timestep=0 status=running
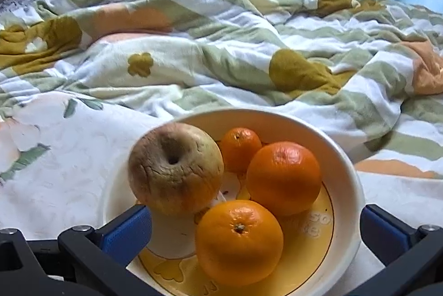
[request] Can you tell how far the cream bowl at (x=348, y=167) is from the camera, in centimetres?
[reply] 25 cm
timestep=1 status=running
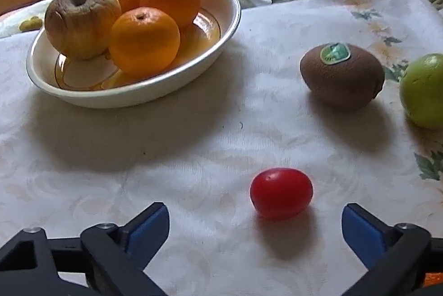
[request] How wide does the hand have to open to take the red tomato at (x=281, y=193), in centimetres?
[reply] 3 cm
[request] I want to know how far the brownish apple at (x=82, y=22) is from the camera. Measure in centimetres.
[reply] 24 cm
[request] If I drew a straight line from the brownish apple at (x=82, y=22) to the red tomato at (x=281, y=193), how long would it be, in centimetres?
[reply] 20 cm
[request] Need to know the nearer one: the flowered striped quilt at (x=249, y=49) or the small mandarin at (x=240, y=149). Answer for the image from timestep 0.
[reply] the small mandarin
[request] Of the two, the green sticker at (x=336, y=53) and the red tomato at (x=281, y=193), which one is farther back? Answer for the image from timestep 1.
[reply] the green sticker
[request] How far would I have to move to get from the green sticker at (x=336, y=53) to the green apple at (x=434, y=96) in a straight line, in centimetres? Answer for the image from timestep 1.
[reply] 7 cm
